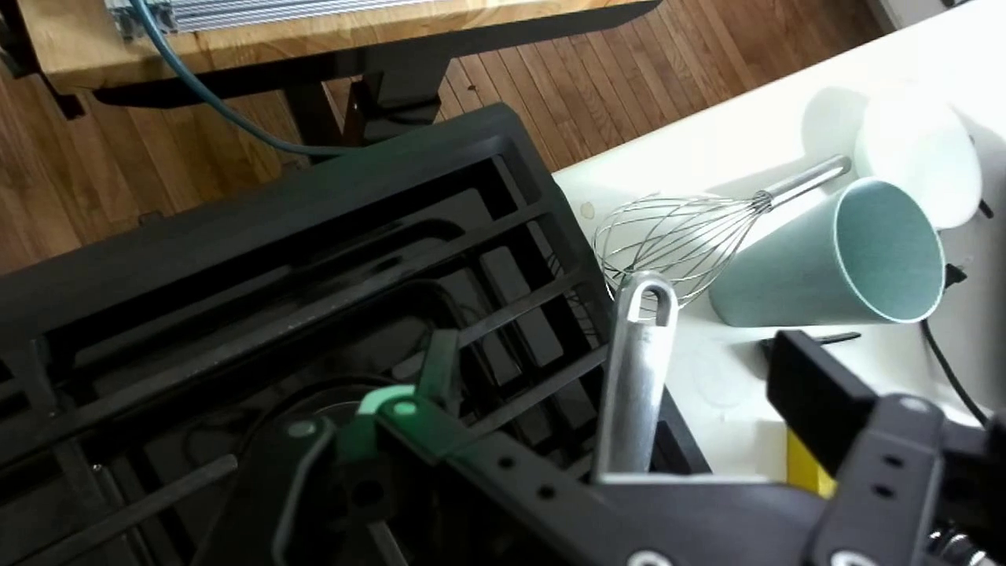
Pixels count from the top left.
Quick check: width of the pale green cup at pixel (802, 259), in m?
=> 0.076
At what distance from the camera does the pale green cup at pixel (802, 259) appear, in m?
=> 0.344
